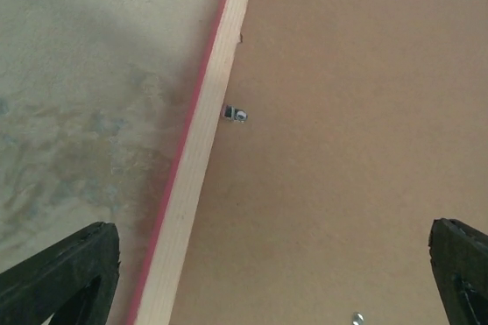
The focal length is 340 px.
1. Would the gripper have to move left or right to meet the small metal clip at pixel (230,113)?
Going by the photo, left.
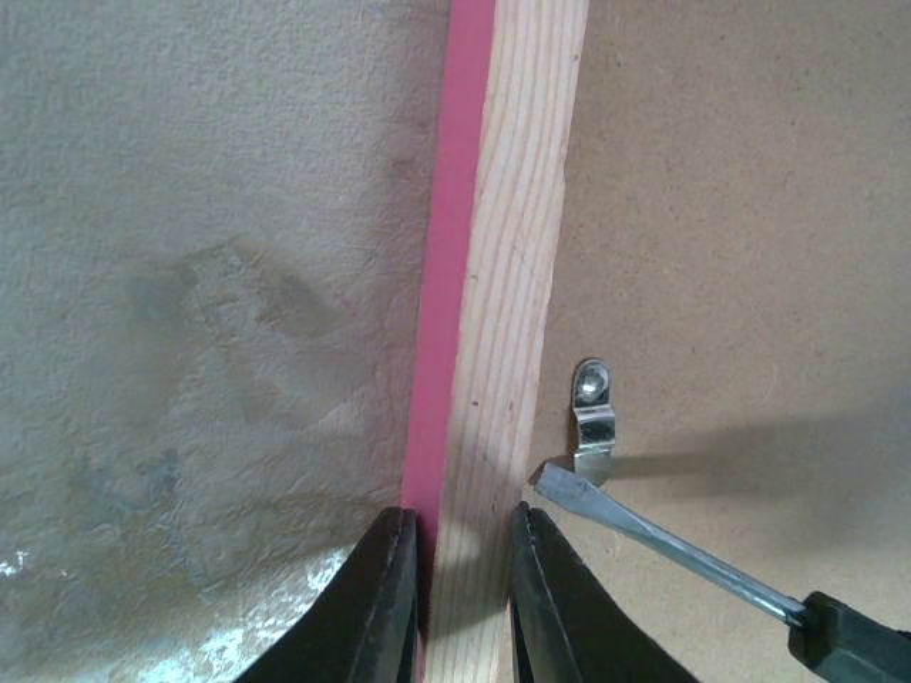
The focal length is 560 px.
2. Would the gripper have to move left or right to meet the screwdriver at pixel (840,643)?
Going by the photo, right.
